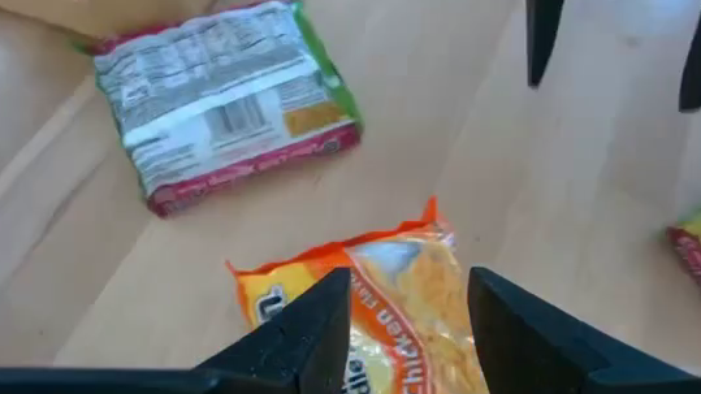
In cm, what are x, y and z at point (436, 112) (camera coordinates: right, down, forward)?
(5.8, -5.6, 28.2)

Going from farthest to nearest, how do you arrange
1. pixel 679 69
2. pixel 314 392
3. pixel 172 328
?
pixel 679 69 > pixel 172 328 > pixel 314 392

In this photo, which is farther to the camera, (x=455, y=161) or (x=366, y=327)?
(x=455, y=161)

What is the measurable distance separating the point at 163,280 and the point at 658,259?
0.29 meters

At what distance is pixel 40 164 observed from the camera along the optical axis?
25.9 cm

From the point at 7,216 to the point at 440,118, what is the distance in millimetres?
265

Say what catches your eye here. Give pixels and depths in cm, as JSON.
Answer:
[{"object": "packet", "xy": [379, 312], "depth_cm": 20.1}]

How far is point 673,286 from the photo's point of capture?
0.792 ft

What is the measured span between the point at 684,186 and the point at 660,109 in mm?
59

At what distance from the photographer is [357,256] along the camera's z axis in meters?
0.21

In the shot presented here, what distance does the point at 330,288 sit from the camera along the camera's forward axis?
0.299 ft

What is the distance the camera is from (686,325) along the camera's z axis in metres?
0.23

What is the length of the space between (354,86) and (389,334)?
16.7 cm

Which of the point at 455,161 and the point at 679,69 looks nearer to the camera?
the point at 455,161

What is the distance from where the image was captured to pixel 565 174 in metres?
0.27

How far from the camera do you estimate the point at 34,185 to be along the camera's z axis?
0.833 feet

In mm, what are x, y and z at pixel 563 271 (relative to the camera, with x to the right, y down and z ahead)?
(128, 44, 244)

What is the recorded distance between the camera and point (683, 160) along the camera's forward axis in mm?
272
